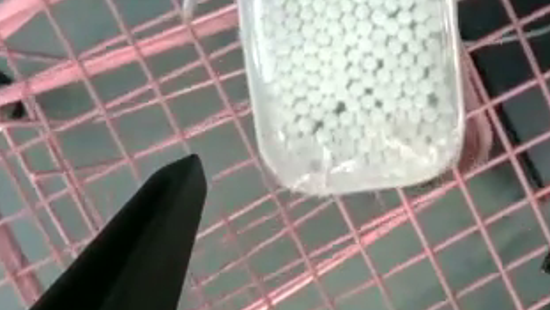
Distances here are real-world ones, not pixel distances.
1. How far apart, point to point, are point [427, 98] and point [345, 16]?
0.03 m
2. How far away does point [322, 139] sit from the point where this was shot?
0.17 m
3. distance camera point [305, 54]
0.16 m
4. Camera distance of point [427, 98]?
0.16 m
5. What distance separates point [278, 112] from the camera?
0.17 m
